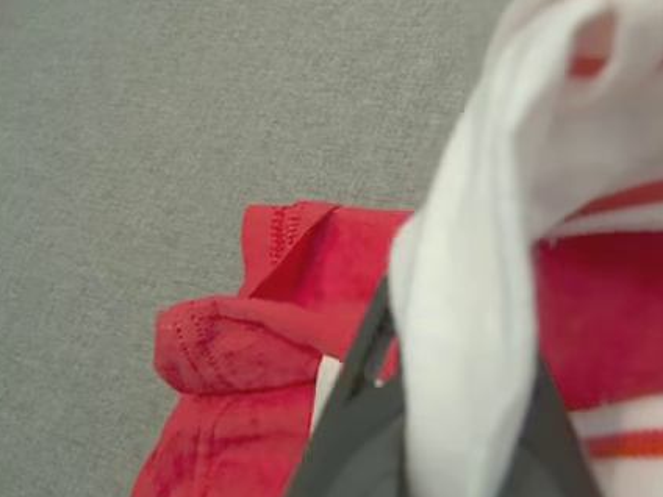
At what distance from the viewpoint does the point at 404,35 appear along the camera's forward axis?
0.31 meters

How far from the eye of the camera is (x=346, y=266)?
0.26 m

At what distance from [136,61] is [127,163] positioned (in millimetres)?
63

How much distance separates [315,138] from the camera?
0.31 metres

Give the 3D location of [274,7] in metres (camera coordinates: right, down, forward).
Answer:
(-0.026, -0.113, 0.361)

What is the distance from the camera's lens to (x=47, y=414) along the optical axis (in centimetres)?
30.9

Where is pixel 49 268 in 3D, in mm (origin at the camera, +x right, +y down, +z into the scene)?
(-120, 8, 346)

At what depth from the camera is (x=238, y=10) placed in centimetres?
37.1

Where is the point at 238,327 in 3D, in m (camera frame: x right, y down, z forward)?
(-0.029, 0.025, 0.250)

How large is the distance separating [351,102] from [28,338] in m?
0.17

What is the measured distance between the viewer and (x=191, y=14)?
38.5 centimetres

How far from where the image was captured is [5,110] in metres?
0.42

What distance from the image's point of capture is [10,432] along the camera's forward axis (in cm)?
31.5

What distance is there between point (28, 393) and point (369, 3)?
8.38 inches

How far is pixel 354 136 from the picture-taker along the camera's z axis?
0.985 feet
